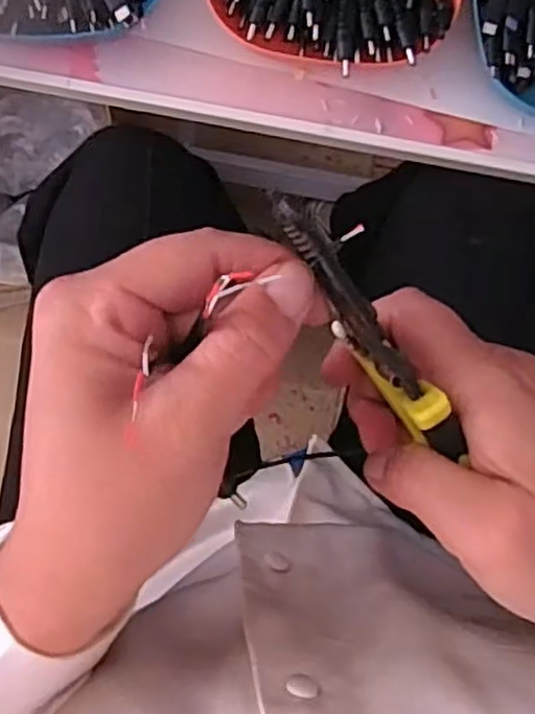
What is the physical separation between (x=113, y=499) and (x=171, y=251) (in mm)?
68

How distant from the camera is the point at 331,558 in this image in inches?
13.07

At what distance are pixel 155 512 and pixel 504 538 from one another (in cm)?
9.6

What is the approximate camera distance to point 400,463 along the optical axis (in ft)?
0.771

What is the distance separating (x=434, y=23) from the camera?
373 mm

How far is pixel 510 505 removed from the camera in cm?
21.1

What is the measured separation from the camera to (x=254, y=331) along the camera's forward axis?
0.648ft

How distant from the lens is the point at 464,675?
258 millimetres

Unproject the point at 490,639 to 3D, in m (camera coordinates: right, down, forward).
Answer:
(0.079, 0.098, 0.273)

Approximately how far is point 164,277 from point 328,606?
0.158m

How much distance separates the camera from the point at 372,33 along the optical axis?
36.8 centimetres

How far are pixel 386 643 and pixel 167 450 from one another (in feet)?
0.427

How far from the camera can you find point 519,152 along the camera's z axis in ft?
1.343

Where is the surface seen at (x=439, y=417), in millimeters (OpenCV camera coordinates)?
(50, 17, 218)

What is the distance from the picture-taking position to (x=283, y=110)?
40.2 centimetres

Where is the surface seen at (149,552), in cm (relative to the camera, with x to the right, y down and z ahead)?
(-3.2, 5.3, 21.0)
